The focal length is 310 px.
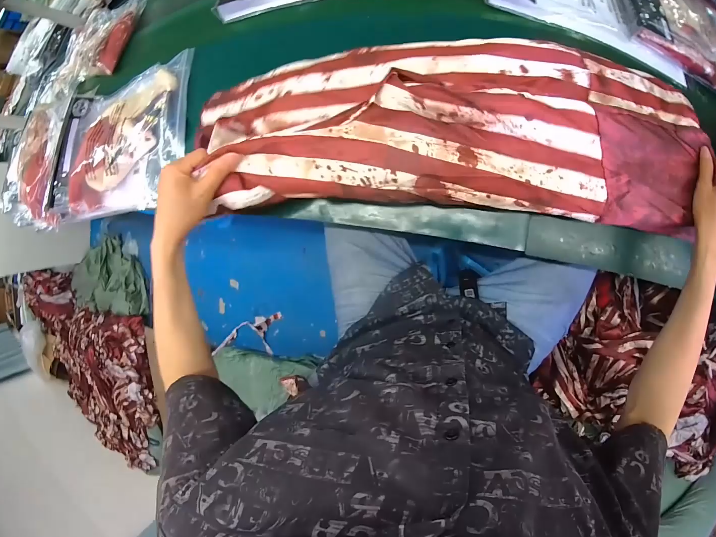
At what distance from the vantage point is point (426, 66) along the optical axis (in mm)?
297

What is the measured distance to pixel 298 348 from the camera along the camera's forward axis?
127.4 centimetres

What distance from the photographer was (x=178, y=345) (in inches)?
13.03

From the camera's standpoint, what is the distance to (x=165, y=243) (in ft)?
1.015

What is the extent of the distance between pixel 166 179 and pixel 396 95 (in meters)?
0.262

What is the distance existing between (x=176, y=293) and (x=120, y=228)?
5.927 ft

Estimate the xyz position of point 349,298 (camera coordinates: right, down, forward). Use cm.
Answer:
(-1.5, 5.5, 56.2)

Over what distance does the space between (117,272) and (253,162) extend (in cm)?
182.1

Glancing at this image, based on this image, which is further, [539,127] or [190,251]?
[190,251]

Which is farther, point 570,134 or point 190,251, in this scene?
point 190,251

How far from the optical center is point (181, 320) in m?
0.338

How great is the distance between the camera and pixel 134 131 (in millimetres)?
424

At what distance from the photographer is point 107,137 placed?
1.390ft

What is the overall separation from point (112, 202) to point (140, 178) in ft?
0.392

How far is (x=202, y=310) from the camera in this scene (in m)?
1.449

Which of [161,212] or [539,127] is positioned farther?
[161,212]

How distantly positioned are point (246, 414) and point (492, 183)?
0.354 m

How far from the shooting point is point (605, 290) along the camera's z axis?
2.656 feet

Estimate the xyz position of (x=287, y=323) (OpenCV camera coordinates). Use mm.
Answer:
(-295, 228, 1273)

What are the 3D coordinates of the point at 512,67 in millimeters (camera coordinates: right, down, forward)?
(176, -231, 269)

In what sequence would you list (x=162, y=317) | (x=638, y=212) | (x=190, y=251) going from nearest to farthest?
(x=638, y=212) → (x=162, y=317) → (x=190, y=251)

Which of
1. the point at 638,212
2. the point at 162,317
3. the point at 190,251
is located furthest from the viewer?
the point at 190,251

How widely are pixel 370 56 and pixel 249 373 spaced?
3.855 feet
